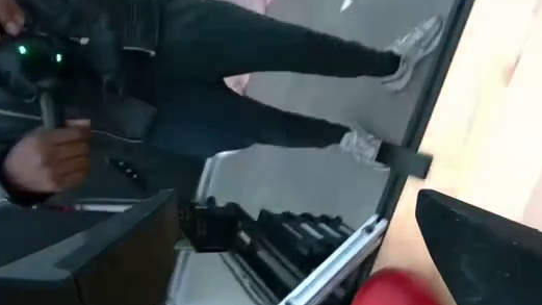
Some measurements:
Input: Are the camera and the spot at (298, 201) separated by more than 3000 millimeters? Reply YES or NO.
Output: NO
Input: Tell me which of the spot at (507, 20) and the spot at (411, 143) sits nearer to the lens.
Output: The closer one is the spot at (507, 20).
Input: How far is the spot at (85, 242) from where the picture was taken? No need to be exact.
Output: It's 69 millimeters away.
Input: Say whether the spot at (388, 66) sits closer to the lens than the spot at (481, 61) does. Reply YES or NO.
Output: NO
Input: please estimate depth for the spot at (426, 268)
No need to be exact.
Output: The depth is 320 millimeters.
